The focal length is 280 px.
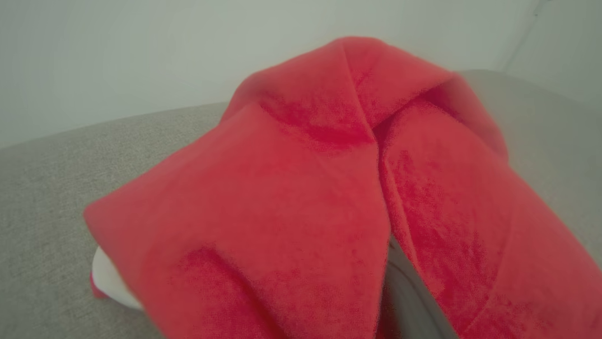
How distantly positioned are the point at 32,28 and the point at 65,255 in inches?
11.94

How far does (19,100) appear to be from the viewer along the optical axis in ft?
1.042

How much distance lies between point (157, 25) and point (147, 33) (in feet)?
0.054

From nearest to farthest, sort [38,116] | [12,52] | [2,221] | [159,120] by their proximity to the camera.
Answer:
[2,221] < [159,120] < [12,52] < [38,116]

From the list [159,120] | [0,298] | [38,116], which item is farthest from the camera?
[38,116]

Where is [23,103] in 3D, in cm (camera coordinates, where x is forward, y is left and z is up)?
(32.3, 32.5, 7.7)

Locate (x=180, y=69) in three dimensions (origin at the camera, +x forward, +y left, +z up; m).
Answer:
(0.401, 0.170, 0.140)

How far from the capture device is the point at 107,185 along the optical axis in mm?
158

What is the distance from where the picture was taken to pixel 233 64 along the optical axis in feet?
1.413

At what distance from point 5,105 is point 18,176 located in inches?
9.24

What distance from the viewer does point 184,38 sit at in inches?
14.96

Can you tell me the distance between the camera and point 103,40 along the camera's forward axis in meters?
0.333

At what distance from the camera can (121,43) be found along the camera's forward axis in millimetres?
346

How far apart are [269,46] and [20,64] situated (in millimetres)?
301

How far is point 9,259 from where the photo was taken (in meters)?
0.123

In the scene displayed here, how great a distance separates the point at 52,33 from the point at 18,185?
0.235 meters

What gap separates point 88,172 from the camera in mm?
167

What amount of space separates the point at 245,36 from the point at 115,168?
12.35 inches

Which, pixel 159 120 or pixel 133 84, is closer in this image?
pixel 159 120

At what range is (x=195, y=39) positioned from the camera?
38.8 cm

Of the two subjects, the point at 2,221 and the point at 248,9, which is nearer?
the point at 2,221

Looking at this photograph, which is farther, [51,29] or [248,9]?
[248,9]

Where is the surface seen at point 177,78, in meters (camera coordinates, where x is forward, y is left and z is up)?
(0.405, 0.177, 0.130)
